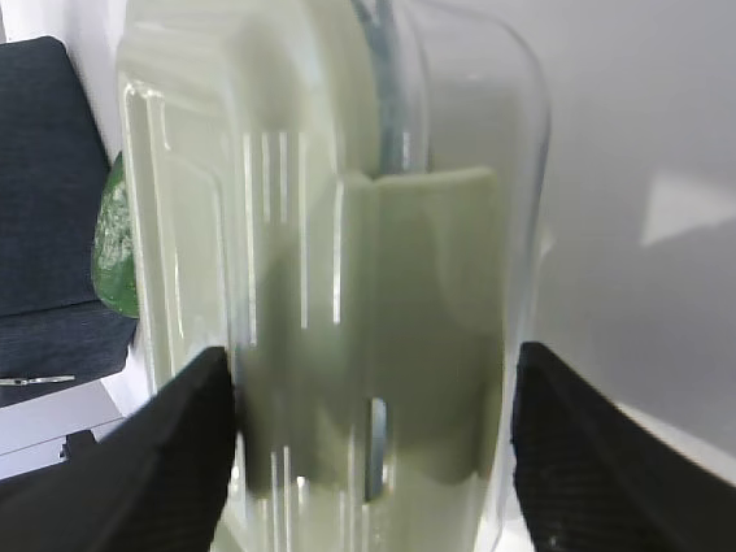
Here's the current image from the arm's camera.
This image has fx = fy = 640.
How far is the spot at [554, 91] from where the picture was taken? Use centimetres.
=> Around 11.7 centimetres
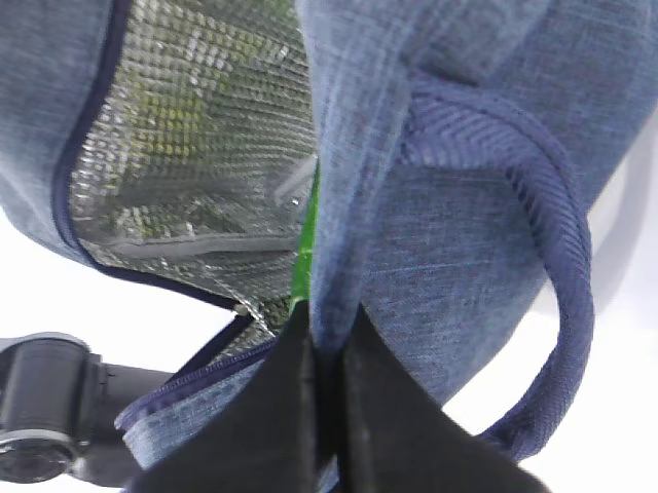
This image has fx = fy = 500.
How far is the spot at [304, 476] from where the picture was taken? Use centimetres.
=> Around 5.8 centimetres
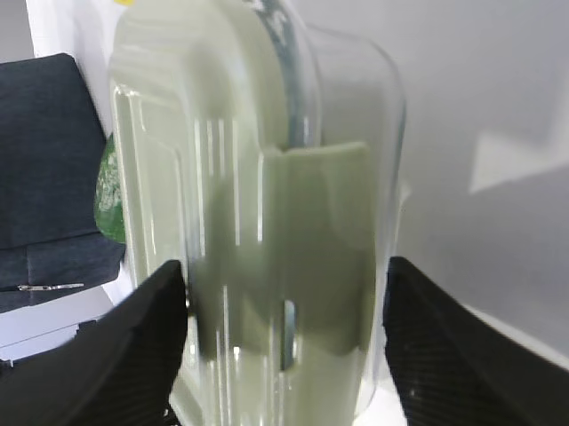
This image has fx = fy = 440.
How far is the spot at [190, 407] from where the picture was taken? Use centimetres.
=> Around 13.9 centimetres
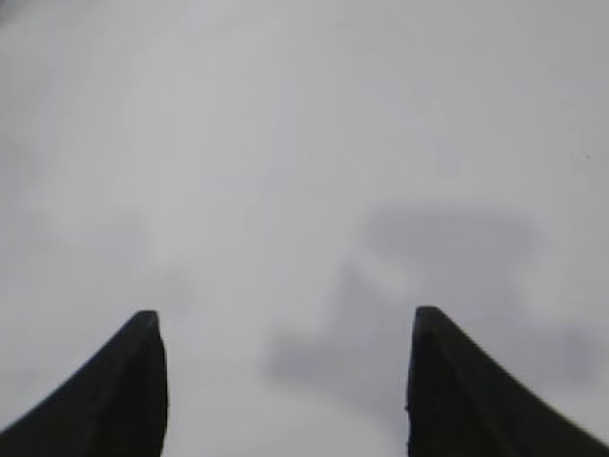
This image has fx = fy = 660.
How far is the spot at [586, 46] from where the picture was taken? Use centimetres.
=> Around 49.8 centimetres
